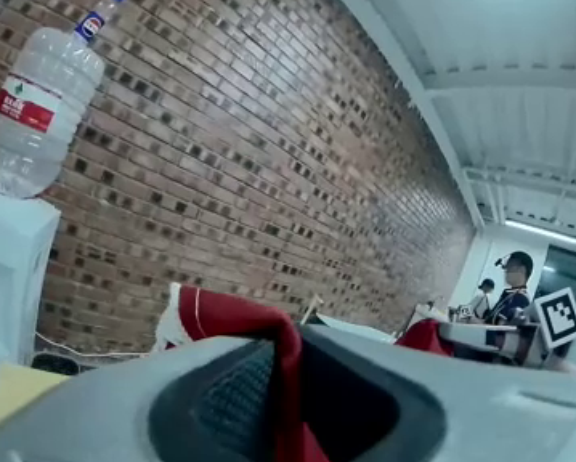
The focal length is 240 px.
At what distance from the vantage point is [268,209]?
1.231m

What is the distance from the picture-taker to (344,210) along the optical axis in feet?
5.144

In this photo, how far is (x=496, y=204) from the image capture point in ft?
10.163

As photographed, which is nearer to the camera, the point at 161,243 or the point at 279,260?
the point at 161,243

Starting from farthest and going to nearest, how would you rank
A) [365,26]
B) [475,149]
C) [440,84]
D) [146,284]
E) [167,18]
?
[475,149] → [440,84] → [365,26] → [146,284] → [167,18]

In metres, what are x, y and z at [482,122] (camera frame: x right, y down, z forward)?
(2.085, -1.127, 2.032)

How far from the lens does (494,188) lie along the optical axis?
8.877 ft

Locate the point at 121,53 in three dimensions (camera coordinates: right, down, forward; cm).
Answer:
(-62.0, -64.2, 65.5)

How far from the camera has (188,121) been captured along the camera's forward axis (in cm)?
88.5

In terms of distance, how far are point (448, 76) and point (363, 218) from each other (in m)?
1.558

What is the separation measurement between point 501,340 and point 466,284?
16.159ft

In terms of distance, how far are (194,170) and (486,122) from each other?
2.845 m

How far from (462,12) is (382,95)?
90.3 cm

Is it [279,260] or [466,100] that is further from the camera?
[466,100]

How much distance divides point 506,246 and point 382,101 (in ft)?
13.687

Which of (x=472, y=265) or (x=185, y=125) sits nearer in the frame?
(x=185, y=125)

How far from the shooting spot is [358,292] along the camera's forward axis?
1.960m

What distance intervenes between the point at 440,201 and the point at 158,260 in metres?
2.844

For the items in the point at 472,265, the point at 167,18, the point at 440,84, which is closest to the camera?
the point at 167,18

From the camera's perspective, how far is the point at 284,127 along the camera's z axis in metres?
1.145

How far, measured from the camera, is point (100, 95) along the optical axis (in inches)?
26.35

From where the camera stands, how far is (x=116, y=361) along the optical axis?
0.973 meters

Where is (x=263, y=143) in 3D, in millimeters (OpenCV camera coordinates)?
(-116, -417, 1107)
